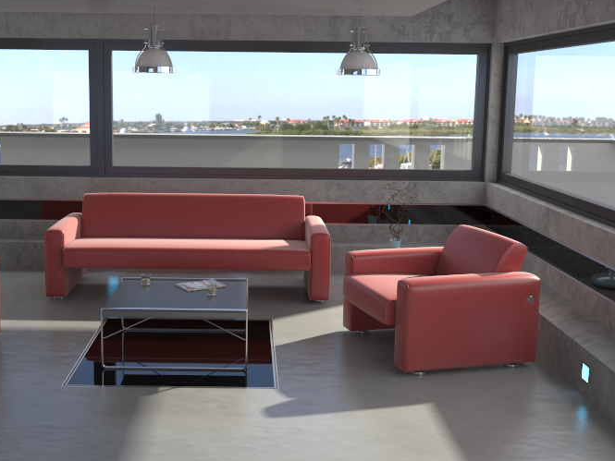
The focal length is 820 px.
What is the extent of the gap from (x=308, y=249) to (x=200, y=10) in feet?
7.78

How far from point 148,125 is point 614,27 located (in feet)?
15.9

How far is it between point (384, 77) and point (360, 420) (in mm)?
4957

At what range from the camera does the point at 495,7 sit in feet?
28.9

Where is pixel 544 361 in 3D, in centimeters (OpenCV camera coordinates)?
(172, 96, 616)

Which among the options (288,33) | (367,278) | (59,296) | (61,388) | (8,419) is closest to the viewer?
(8,419)

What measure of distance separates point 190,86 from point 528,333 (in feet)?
15.3

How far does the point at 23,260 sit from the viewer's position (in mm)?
8598

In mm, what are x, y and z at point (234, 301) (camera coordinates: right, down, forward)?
(-530, 515, 5923)

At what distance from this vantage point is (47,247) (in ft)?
23.9

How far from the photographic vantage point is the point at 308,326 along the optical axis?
269 inches

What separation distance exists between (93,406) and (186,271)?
3806 mm

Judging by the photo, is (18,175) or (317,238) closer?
(317,238)

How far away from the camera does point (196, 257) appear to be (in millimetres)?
7315

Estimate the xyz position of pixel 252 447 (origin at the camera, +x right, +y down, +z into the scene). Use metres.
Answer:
(-0.30, 1.19, 4.52)

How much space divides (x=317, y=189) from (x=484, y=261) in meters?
3.17

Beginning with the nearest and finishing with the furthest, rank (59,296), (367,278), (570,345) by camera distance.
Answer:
(570,345), (367,278), (59,296)

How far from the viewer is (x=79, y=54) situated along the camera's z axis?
8.72 meters

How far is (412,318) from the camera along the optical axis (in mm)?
5628

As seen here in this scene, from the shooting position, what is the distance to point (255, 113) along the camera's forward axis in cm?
896

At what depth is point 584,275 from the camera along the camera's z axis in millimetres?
6470

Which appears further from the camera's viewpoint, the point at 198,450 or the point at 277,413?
the point at 277,413

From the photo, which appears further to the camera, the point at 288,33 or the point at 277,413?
the point at 288,33
